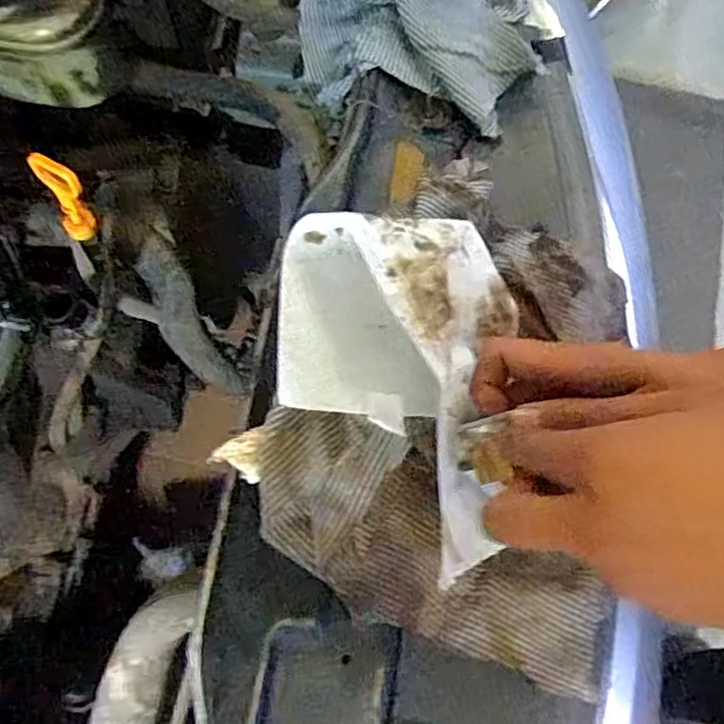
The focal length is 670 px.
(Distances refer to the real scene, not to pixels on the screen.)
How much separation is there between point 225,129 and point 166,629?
20.13 inches

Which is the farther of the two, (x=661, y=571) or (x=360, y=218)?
(x=360, y=218)

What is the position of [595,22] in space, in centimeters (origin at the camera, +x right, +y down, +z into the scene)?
(51.3, -74.4, 146.3)

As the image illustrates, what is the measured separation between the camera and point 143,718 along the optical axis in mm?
396

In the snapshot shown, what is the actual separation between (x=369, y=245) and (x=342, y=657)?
0.222 meters

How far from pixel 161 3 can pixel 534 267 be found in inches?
14.20

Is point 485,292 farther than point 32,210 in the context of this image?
No

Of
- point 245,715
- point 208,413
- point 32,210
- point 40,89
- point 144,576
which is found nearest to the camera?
point 245,715

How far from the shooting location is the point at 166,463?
1.151m

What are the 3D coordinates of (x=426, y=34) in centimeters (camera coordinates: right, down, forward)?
(4.6, -23.4, 47.7)

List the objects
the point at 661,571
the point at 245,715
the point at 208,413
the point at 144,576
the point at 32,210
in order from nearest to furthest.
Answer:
the point at 661,571, the point at 245,715, the point at 32,210, the point at 144,576, the point at 208,413

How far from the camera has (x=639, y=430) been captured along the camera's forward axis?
24.7 centimetres

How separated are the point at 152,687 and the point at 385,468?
19.9 centimetres

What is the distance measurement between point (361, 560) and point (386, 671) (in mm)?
62

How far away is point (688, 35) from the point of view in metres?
1.635

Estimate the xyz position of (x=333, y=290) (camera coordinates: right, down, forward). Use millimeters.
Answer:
(-16, -41, 381)

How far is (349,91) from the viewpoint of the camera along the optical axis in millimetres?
485

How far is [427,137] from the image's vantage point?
47.5cm

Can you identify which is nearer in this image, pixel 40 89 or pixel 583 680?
pixel 583 680

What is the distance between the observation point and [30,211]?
0.600m

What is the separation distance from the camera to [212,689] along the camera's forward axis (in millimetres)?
344

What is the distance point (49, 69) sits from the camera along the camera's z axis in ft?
1.663

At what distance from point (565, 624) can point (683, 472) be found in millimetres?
171
